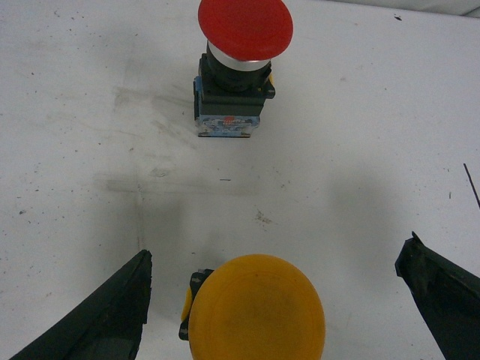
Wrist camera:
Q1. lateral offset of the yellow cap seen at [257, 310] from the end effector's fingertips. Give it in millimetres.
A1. For the yellow cap seen at [257, 310]: 3 mm left.

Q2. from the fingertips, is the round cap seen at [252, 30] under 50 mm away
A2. no

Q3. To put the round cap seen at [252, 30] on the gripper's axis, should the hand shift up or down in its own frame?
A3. In the gripper's own frame, pointing straight at the round cap seen at [252, 30] requires the gripper to move up.

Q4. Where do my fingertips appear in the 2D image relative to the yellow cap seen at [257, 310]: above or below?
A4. In the 2D image, the fingertips are above the yellow cap seen at [257, 310].

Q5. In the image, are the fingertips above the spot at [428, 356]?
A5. Yes.

